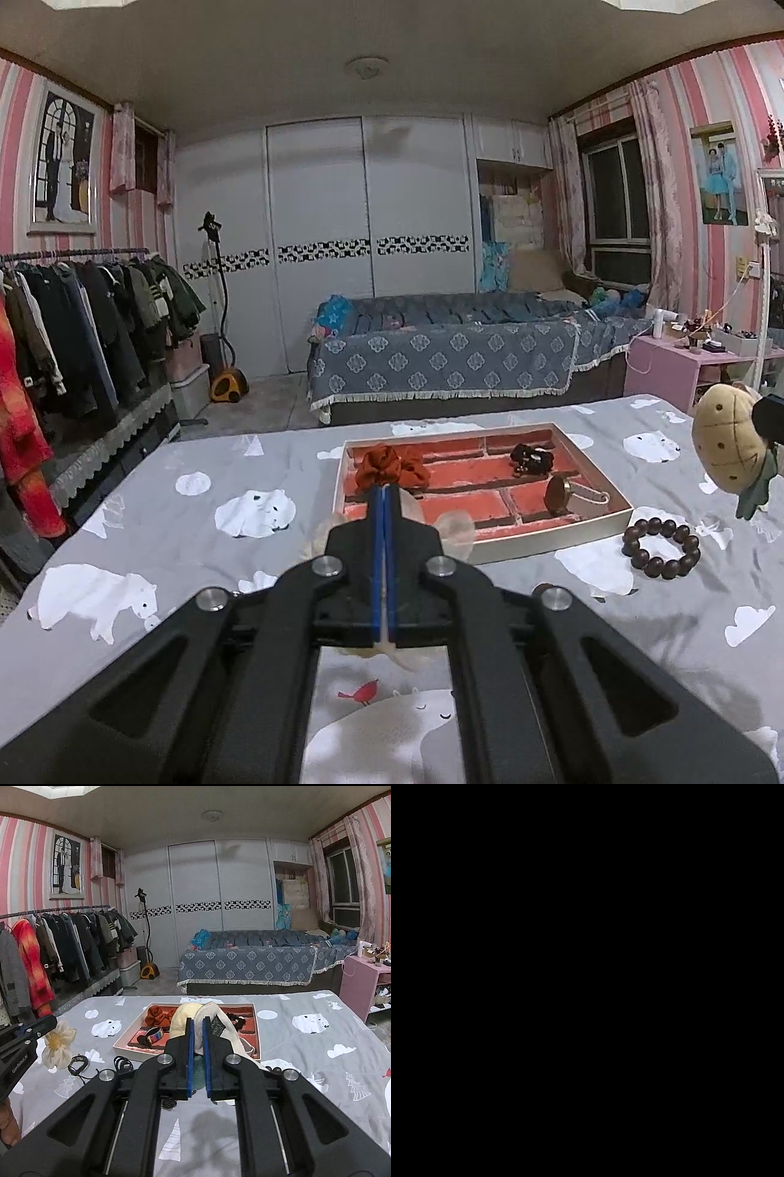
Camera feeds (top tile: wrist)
> Which is farther out, pixel (x=358, y=626) or pixel (x=142, y=299)?
pixel (x=142, y=299)
> Which is farther out, pixel (x=236, y=118) or pixel (x=107, y=363)?
pixel (x=236, y=118)
> Which is farther out, pixel (x=125, y=522) or pixel (x=207, y=232)?
pixel (x=207, y=232)
